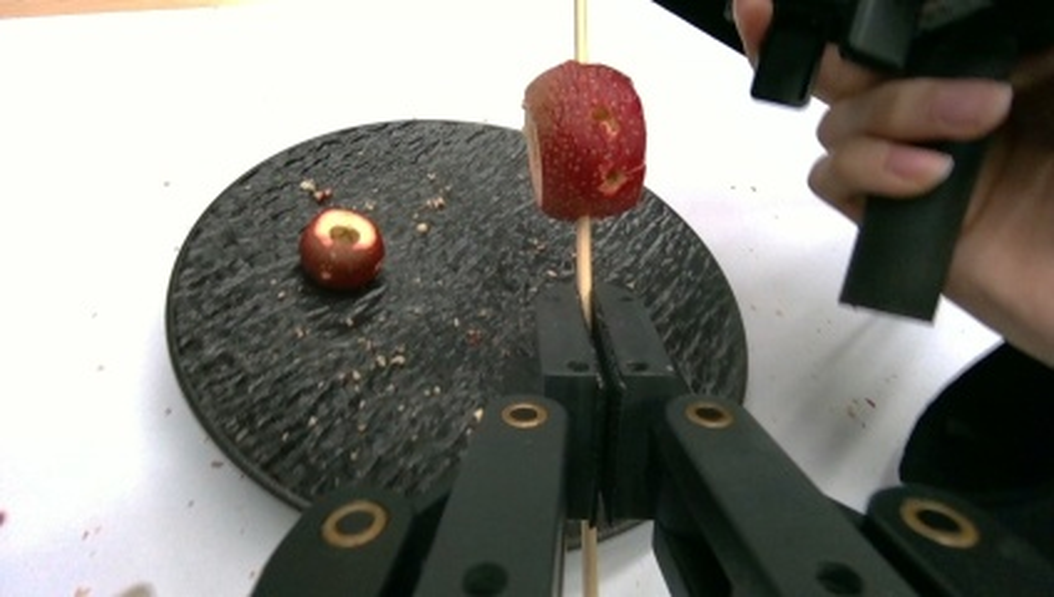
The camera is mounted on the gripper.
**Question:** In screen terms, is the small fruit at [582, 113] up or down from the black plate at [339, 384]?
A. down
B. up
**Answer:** B. up

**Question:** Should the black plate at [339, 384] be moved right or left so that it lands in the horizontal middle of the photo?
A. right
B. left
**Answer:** A. right

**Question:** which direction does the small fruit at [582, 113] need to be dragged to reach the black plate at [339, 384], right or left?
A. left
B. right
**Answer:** A. left

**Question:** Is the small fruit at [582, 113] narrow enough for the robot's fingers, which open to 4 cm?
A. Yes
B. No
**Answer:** A. Yes

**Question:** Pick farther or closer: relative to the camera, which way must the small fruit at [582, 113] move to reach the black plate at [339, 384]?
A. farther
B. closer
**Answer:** A. farther

